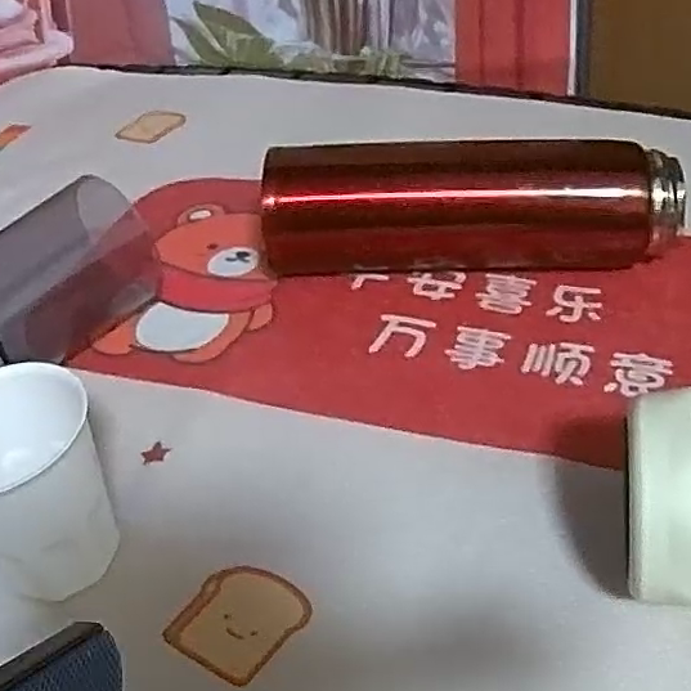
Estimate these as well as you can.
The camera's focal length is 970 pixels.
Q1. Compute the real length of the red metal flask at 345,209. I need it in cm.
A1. 20cm

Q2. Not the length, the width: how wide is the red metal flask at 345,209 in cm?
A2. 6cm

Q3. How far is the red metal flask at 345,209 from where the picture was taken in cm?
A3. 44cm

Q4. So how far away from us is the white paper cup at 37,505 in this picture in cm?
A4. 29cm

